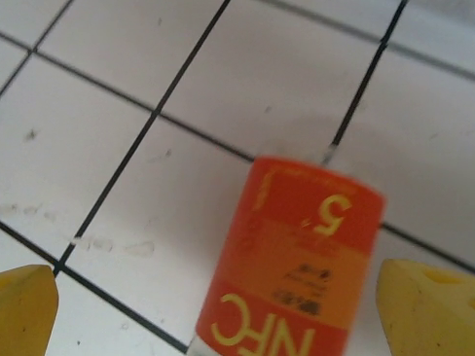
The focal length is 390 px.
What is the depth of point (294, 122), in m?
0.217
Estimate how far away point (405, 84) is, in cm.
21.7
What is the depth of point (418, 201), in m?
0.195
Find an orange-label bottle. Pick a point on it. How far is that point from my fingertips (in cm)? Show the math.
Where the fingertips would meet: at (215, 284), depth: about 9.3 cm
Orange-label bottle: at (295, 273), depth: about 13.4 cm
Ahead = object depth - fingertip depth = 13.4 - 9.3 = 4.1 cm
Right of the fingertips: about 2.9 cm
Down from the fingertips: about 1.2 cm
Straight-line distance = sqrt(ahead^2 + right^2 + down^2) = sqrt(4.1^2 + 2.9^2 + 1.2^2) = 5.2 cm
